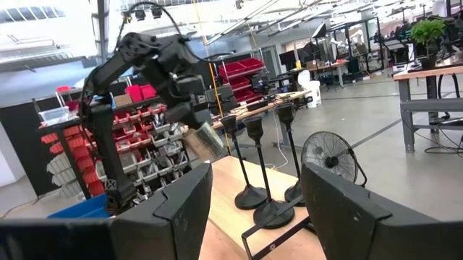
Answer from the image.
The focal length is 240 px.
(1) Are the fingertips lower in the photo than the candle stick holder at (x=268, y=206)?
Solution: no
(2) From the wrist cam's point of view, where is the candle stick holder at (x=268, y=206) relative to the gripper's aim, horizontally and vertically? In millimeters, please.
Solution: 47 to the right, 194 down
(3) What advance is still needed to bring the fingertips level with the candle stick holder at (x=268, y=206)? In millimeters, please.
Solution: 221
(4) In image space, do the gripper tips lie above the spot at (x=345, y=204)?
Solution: yes
